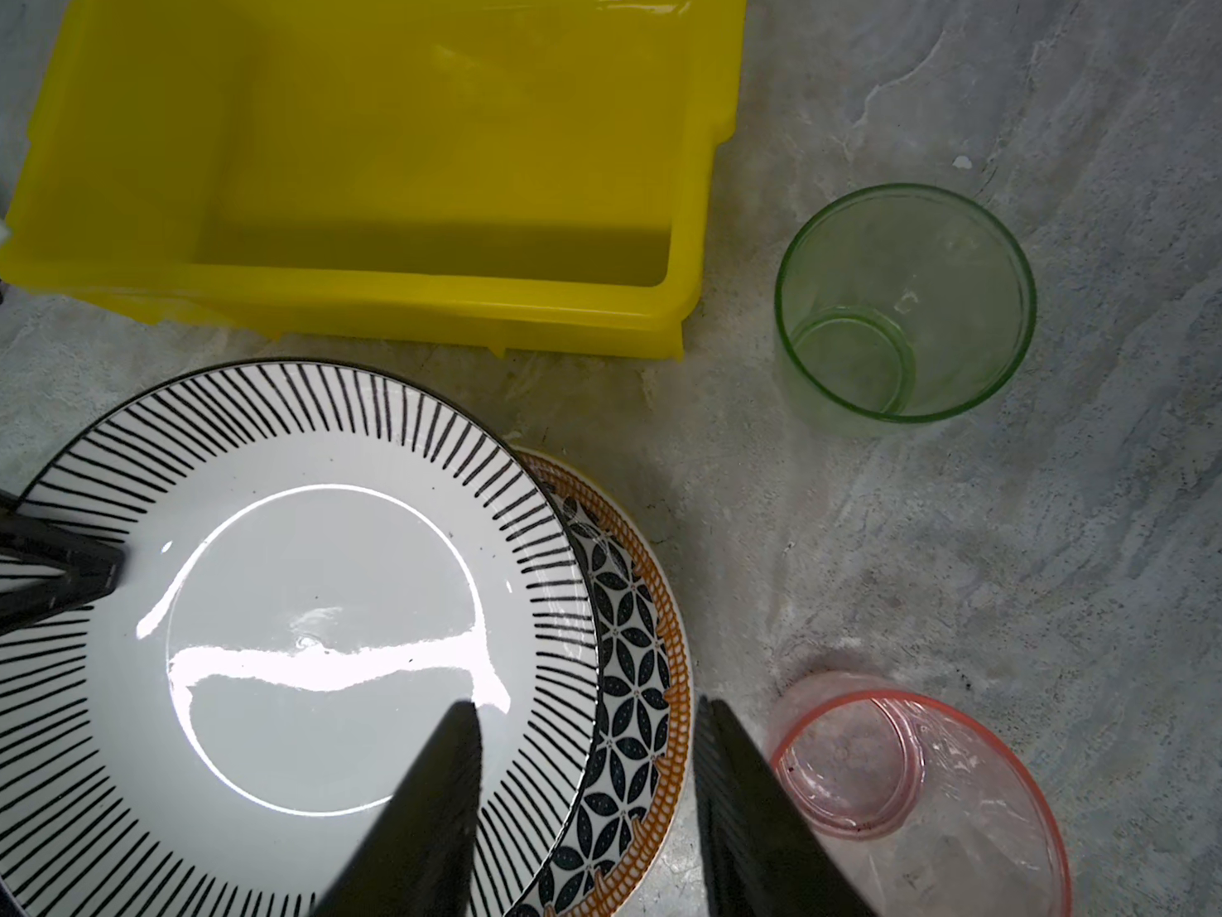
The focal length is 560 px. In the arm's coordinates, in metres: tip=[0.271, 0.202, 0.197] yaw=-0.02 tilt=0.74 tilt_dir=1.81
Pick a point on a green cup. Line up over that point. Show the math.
Green cup: at (885, 318)
Where the gripper would land: (659, 629)
Offset right in the image ~ 0.112 m
Offset up in the image ~ 0.134 m
Image right, in the arm's axes = (cos(yaw), sin(yaw)) = (cos(-0.02), sin(-0.02)) = (1.000, -0.020)
Image up, in the arm's axes = (-sin(yaw), cos(yaw)) = (0.020, 1.000)
Move = offset right * image right + offset up * image up = 0.112 * (1.000, -0.020) + 0.134 * (0.020, 1.000) = (0.115, 0.132) m
Goal = tip + move = (0.271, 0.202) + (0.115, 0.132) = (0.386, 0.334) m
Distance to move = sqrt(0.115**2 + 0.132**2) = 0.175 m
Lined up before the move (within 0.02 m)? 0.175 >= 0.02, so no
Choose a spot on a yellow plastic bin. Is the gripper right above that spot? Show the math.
Yellow plastic bin: at (399, 127)
Where the gripper would land: (659, 629)
Offset right in the image ~ -0.161 m
Offset up in the image ~ 0.284 m
Image right, in the arm's axes = (cos(yaw), sin(yaw)) = (cos(-0.02), sin(-0.02)) = (1.000, -0.020)
Image up, in the arm's axes = (-sin(yaw), cos(yaw)) = (0.020, 1.000)
Move = offset right * image right + offset up * image up = -0.161 * (1.000, -0.020) + 0.284 * (0.020, 1.000) = (-0.155, 0.287) m
Goal = tip + move = (0.271, 0.202) + (-0.155, 0.287) = (0.116, 0.489) m
Distance to move = sqrt((-0.155)**2 + 0.287**2) = 0.326 m
Lined up (within 0.02 m)? 0.326 >= 0.02, so no
